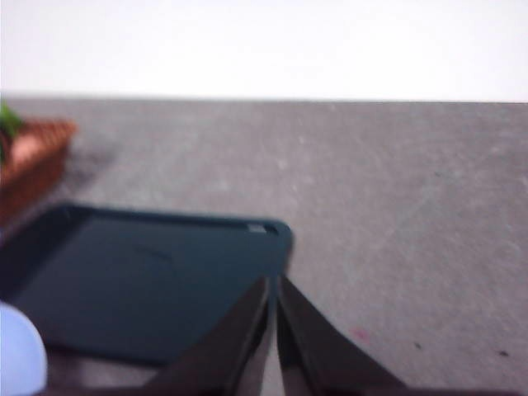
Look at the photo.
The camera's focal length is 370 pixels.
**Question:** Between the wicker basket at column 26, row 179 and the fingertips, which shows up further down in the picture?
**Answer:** The fingertips.

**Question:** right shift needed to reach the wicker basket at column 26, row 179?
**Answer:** No.

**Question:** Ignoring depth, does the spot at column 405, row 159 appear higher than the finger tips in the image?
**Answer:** Yes.

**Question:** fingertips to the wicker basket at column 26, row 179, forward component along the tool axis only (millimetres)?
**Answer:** ~278 mm.

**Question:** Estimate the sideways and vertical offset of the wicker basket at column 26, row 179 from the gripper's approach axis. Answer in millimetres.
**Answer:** 262 mm to the left / 56 mm down.

